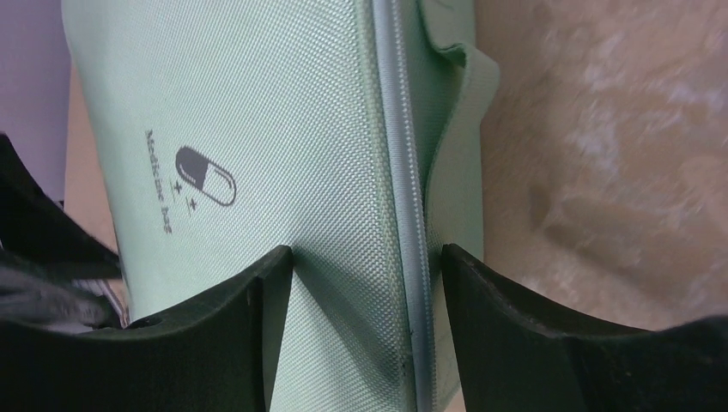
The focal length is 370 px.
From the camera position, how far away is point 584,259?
0.548ft

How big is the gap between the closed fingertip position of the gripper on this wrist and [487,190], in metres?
0.076

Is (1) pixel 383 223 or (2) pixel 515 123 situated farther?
(2) pixel 515 123

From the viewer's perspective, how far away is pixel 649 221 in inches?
5.94

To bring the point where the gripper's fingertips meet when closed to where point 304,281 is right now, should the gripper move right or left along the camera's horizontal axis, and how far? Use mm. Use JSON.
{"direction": "left", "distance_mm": 23}

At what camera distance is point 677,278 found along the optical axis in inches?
5.85

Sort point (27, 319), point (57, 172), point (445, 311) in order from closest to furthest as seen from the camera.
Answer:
point (445, 311), point (27, 319), point (57, 172)

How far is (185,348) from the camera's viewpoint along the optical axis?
6.3 cm

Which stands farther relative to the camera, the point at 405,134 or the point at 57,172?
the point at 57,172

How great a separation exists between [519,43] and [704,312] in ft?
0.440

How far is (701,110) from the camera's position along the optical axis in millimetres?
136

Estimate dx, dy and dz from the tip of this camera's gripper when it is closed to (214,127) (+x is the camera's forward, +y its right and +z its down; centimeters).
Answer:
(0.3, -6.3, -5.0)

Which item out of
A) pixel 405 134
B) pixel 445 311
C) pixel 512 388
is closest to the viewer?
pixel 512 388

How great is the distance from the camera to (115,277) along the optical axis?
0.261 metres

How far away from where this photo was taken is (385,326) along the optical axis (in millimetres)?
118

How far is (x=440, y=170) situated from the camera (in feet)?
0.427

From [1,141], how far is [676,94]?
35.8 cm

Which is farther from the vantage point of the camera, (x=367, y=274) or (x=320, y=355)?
(x=320, y=355)

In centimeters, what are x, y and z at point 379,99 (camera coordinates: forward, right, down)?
(10.5, 0.2, -3.2)

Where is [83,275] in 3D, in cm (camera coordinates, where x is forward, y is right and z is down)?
(25.5, -19.9, 4.4)

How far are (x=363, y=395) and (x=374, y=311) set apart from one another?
0.116ft

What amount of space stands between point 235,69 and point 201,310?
9.4cm

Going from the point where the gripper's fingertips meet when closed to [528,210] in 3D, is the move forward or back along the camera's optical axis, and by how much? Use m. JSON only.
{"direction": "forward", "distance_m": 0.028}

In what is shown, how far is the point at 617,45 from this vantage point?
0.482 ft

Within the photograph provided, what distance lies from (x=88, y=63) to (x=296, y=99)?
0.180m

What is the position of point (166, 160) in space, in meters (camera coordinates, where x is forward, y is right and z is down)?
(0.181, -0.099, -0.025)
